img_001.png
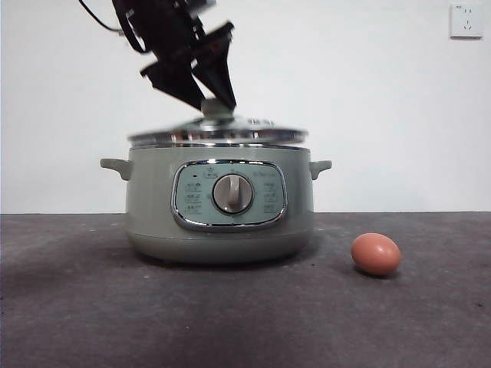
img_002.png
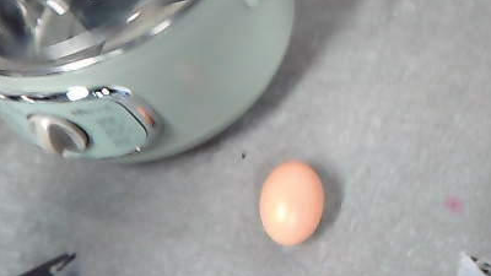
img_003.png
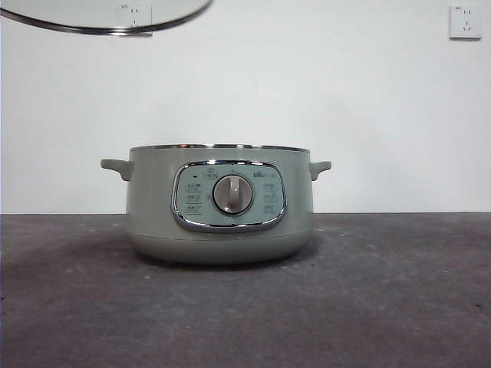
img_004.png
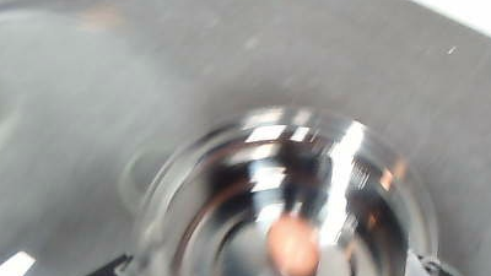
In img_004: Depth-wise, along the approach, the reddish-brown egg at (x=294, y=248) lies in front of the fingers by 0.325 m.
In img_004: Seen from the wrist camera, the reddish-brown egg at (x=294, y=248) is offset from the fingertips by 0.012 m right.
